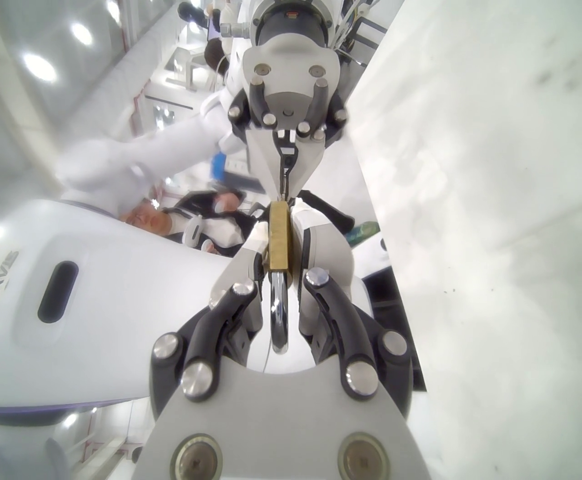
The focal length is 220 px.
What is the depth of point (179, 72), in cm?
443.9
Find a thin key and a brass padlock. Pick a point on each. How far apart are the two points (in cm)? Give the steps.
Thin key: pixel (285, 183), depth ~ 14.2 cm
Brass padlock: pixel (278, 237), depth ~ 10.4 cm
Offset across the image ~ 3.4 cm
Depth offset = 14.2 - 10.4 = 3.8 cm
Distance = sqrt(offset across the image**2 + depth offset**2) = sqrt(3.4**2 + 3.8**2) = 5.1 cm
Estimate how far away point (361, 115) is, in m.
0.43
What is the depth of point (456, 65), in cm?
24.2
